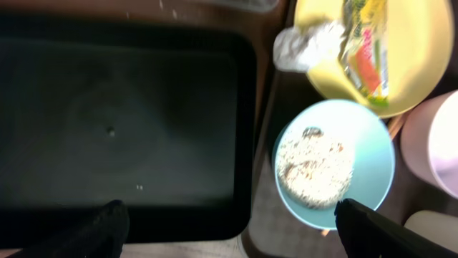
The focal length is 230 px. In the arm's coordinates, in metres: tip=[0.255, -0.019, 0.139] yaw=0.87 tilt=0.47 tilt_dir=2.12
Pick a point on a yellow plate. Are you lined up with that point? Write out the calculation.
Yellow plate: pixel (420, 18)
Spot straight below the gripper: (206, 160)
Error right in the picture: about 0.240 m
Error up in the picture: about 0.163 m
Picture right, in the arm's axes = (cos(yaw), sin(yaw)) = (cos(0.87), sin(0.87)) = (0.645, 0.764)
Picture up, in the arm's axes = (-sin(yaw), cos(yaw)) = (-0.764, 0.645)
Move = error right * picture right + error up * picture up = 0.240 * (0.645, 0.764) + 0.163 * (-0.764, 0.645) = (0.030, 0.288) m
Goal = tip + move = (0.255, -0.019) + (0.030, 0.288) = (0.285, 0.269) m
Length of the move = sqrt(0.030^2 + 0.288^2) = 0.290 m
Lined up (within 0.02 m)? 0.290 >= 0.02, so no
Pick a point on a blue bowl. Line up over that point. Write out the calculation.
Blue bowl: pixel (344, 119)
Spot straight below the gripper: (206, 160)
Error right in the picture: about 0.142 m
Error up in the picture: about 0.045 m
Picture right, in the arm's axes = (cos(yaw), sin(yaw)) = (cos(0.87), sin(0.87)) = (0.645, 0.764)
Picture up, in the arm's axes = (-sin(yaw), cos(yaw)) = (-0.764, 0.645)
Move = error right * picture right + error up * picture up = 0.142 * (0.645, 0.764) + 0.045 * (-0.764, 0.645) = (0.057, 0.138) m
Goal = tip + move = (0.255, -0.019) + (0.057, 0.138) = (0.312, 0.119) m
Length of the move = sqrt(0.057^2 + 0.138^2) = 0.149 m
Lined up before the move (within 0.02 m)? 0.149 >= 0.02, so no
